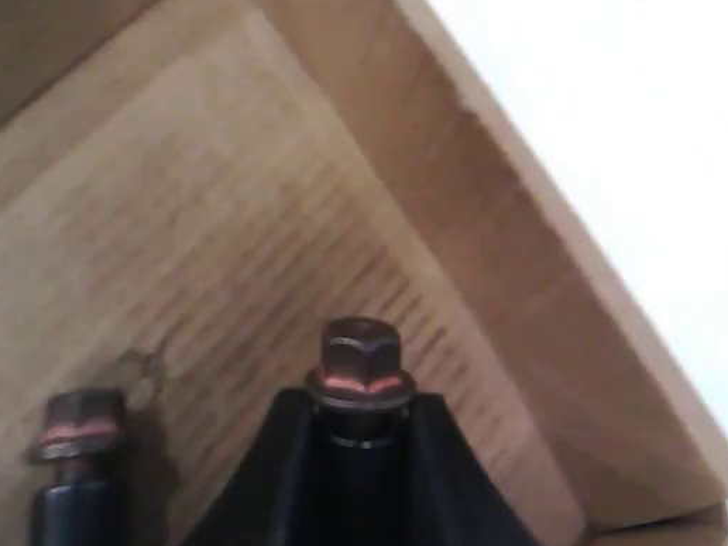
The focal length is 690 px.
| camera depth of the spot at pixel (28, 422) | 13 centimetres |
| the spot at pixel (50, 102)-the spot at pixel (725, 76) closer to camera | the spot at pixel (50, 102) |
| the spot at pixel (614, 50) z distance from camera | 18 centimetres |
| the spot at pixel (17, 421) camera range | 13 centimetres |
| depth reading for the spot at pixel (359, 298) | 15 centimetres |
| the spot at pixel (112, 284) range from camera | 14 centimetres |
| the spot at pixel (725, 76)–the spot at pixel (50, 102) distance | 17 centimetres |
| point-to-point distance the spot at pixel (17, 421)–the spot at pixel (112, 284) | 3 centimetres |
